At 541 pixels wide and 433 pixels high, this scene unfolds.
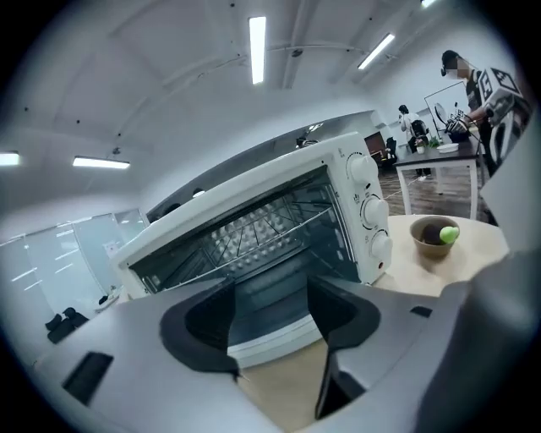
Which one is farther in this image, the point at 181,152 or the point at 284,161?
the point at 181,152

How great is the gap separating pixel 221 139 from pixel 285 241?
326.6cm

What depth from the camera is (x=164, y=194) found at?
295.8 cm

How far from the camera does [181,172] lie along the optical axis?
2.857 meters

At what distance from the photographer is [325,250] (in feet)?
0.940

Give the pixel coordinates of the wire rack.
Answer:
(253, 240)

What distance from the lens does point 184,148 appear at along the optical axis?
8.683ft

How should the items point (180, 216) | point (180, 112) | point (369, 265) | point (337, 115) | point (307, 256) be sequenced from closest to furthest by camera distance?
point (180, 216) < point (369, 265) < point (307, 256) < point (180, 112) < point (337, 115)

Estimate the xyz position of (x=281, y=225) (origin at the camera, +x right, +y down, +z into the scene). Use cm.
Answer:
(3.6, 3.1, 40.7)

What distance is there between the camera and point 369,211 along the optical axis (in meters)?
0.152

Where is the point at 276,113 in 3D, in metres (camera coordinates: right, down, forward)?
(0.157, -2.540, 2.689)

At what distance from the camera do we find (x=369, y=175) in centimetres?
13.8

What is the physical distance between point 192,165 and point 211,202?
355.8 cm

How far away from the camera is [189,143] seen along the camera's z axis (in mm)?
2623

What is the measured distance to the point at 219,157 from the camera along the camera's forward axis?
288.3 centimetres

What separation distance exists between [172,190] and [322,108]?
15.279 feet

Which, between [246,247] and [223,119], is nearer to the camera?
[246,247]

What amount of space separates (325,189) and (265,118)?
3.447 meters
